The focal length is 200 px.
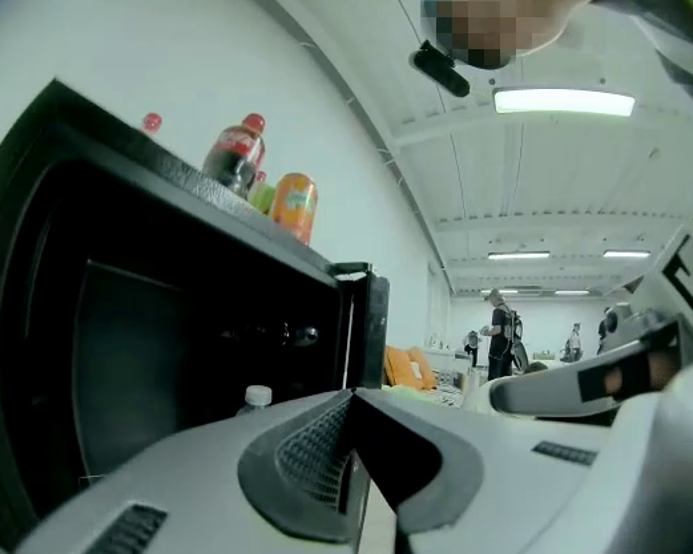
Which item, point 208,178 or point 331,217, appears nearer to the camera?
point 208,178

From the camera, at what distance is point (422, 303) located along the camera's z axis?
2.964 metres

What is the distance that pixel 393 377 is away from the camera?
1.458m

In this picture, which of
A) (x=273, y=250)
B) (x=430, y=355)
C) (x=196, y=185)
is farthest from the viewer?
(x=430, y=355)

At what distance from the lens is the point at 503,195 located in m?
2.225

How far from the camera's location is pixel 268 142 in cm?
80.3

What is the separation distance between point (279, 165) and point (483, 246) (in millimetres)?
4035

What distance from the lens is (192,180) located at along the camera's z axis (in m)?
0.117

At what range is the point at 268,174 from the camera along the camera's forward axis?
81.1 centimetres

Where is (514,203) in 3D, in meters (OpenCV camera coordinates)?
(2.348, -1.074, 2.292)

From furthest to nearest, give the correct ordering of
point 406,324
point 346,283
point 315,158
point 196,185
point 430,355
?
point 430,355
point 406,324
point 315,158
point 346,283
point 196,185

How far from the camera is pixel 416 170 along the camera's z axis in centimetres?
222.8

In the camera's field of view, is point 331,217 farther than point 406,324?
No

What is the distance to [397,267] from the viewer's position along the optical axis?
2073mm

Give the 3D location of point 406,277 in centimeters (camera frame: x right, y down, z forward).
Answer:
(71.0, -0.4, 233.9)

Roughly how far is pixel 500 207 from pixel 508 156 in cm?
98.9

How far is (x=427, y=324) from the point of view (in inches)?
127.92

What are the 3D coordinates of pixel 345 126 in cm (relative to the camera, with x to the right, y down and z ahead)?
(-1.2, -115.4, 136.3)

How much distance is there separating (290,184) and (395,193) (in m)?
2.191

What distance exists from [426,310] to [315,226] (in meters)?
2.693

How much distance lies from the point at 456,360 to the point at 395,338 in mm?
1278

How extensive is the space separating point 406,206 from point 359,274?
246.5 cm

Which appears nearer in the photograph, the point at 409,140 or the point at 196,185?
the point at 196,185
